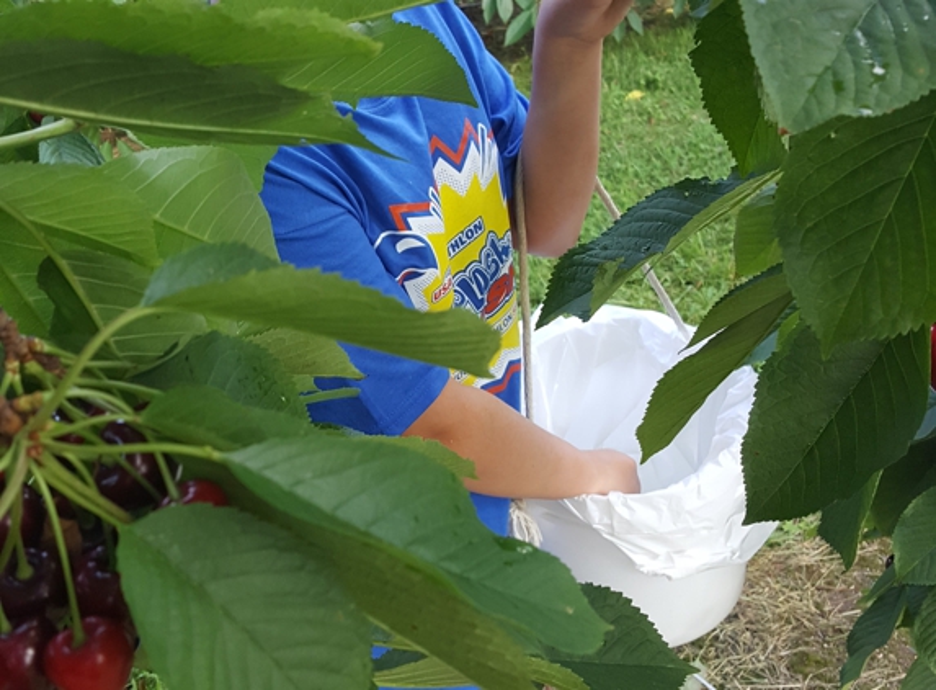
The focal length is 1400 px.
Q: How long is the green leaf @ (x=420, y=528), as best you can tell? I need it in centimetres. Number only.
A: 11.5
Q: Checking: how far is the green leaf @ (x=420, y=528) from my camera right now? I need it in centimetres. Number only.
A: 41.5
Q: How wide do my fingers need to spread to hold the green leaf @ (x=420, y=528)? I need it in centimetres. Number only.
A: 5.3
